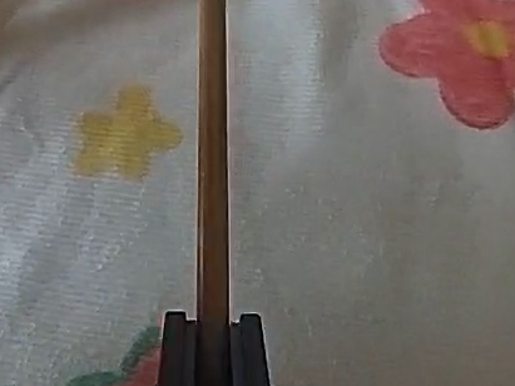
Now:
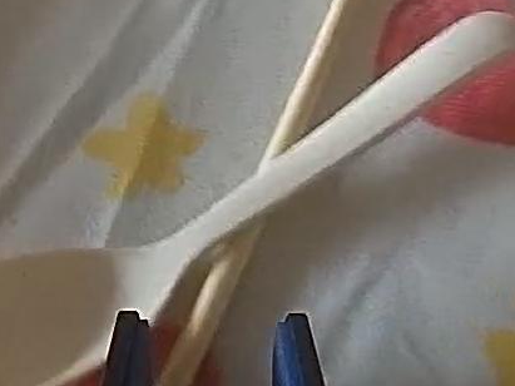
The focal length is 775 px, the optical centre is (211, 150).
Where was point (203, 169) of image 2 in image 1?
out of view
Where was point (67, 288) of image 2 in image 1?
out of view
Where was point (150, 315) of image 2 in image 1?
out of view
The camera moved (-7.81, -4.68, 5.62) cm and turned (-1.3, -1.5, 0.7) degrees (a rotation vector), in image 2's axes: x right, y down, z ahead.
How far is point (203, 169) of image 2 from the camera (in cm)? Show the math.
Match in image 1: out of view, so can't triangulate
Depth ≈ 15.8 cm
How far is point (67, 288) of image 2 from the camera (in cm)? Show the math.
Match in image 1: out of view, so can't triangulate
Depth ≈ 14.0 cm
